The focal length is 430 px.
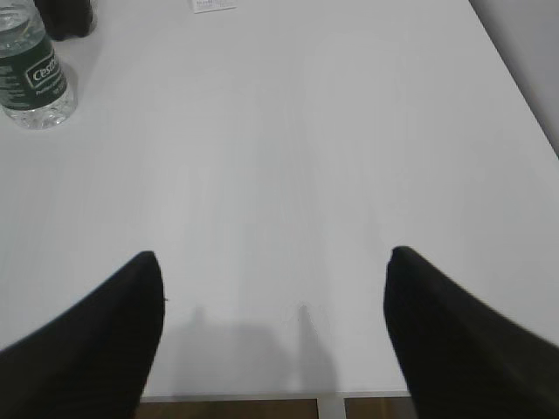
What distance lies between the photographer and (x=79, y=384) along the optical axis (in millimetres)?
72

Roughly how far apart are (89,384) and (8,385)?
16 millimetres

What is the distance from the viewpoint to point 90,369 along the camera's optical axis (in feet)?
0.25

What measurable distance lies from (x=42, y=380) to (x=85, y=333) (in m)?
0.01

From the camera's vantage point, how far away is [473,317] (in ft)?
0.27

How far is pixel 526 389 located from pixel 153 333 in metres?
0.08

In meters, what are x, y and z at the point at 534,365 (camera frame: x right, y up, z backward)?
(0.040, -0.027, -0.067)

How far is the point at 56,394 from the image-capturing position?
0.210 ft

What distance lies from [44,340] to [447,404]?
0.08 metres

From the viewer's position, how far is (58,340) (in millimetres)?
76

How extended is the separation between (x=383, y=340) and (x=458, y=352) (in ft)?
0.72

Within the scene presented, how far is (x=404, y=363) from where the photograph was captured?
0.11 meters

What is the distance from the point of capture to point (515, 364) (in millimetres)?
67

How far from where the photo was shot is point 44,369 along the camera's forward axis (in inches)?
2.63

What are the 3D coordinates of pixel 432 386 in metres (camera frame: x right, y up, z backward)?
(0.033, -0.041, -0.093)

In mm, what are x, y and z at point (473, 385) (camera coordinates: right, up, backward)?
(33, -33, -74)

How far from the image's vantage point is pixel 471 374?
0.07m
